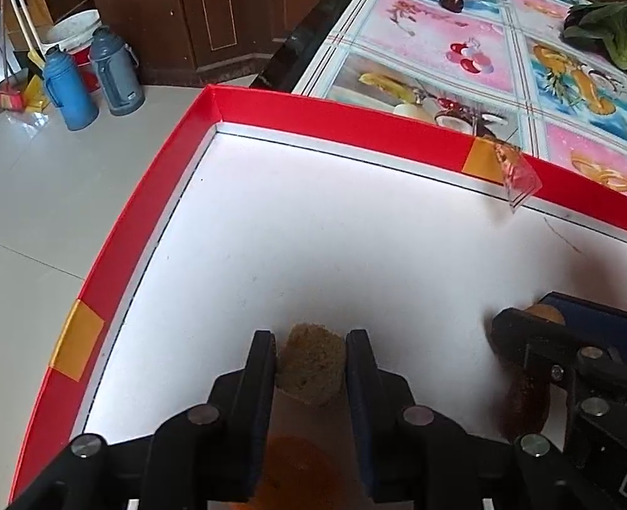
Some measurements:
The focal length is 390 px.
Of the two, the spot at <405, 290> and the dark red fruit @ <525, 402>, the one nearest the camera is the dark red fruit @ <525, 402>.
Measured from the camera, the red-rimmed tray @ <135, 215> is 0.134 m away.
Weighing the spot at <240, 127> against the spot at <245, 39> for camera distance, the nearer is the spot at <240, 127>.
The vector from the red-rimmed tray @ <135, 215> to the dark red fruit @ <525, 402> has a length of 0.159 m.
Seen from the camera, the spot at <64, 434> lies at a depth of 0.103 m.
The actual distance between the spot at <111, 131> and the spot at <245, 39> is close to 0.639 m.
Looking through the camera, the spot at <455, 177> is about 0.176 m away.
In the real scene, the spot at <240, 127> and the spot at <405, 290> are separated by 0.110 m, point to point.
